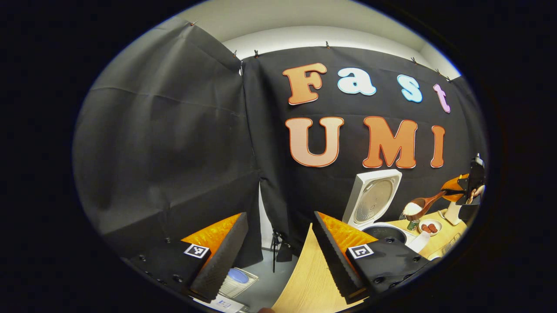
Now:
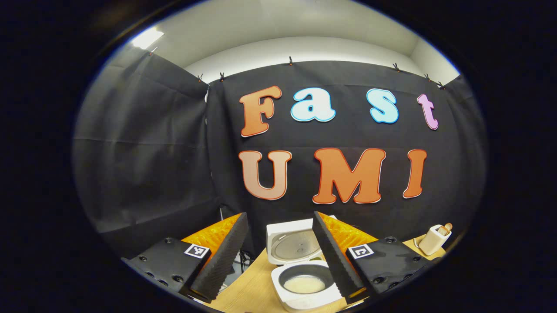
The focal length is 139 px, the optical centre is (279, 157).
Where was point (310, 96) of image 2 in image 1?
[352, 74]
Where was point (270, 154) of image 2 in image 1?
[321, 120]
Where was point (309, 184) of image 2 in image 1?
[358, 149]
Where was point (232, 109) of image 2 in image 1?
[274, 81]
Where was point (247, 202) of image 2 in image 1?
[289, 174]
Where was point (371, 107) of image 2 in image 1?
[402, 88]
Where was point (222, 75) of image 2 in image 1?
[256, 53]
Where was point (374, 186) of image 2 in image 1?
[410, 152]
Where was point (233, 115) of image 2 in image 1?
[275, 86]
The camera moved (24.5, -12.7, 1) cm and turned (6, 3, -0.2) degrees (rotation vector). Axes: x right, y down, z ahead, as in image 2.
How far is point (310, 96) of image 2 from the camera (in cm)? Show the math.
Match in image 1: (352, 74)
Lens distortion: too large to triangulate
Estimated depth: about 68.8 cm
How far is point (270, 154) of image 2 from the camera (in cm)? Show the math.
Match in image 1: (321, 120)
Lens distortion: too large to triangulate
Estimated depth: about 74.8 cm
